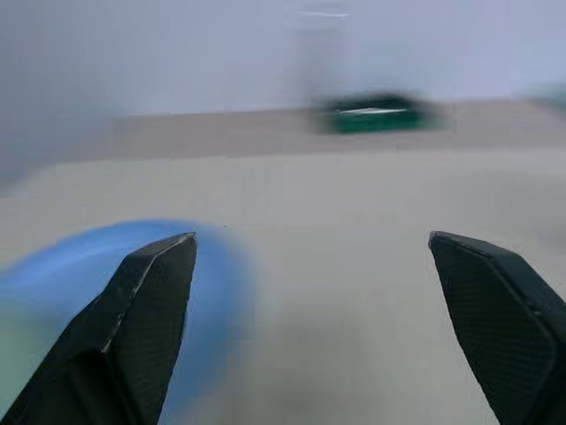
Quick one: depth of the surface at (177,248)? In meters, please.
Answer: Approximately 0.086 metres.
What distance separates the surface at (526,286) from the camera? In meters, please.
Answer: Approximately 0.066 metres.
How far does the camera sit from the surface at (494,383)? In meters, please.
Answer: Approximately 0.071 metres.
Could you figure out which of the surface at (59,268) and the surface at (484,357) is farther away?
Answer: The surface at (59,268).
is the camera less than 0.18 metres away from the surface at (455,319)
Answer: Yep.
